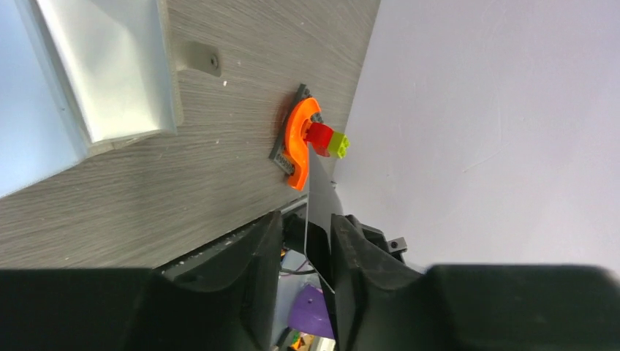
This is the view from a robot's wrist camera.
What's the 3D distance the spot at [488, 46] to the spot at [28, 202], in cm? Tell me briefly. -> Approximately 82.4 centimeters.
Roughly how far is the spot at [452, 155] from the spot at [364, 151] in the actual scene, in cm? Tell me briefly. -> 21.3 centimeters
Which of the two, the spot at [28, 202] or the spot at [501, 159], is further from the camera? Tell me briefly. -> I think the spot at [501, 159].
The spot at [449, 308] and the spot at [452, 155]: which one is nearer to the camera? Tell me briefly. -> It's the spot at [449, 308].
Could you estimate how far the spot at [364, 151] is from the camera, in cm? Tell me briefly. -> The depth is 83.5 centimeters.
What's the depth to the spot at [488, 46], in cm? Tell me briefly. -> It's 70.0 centimeters away.
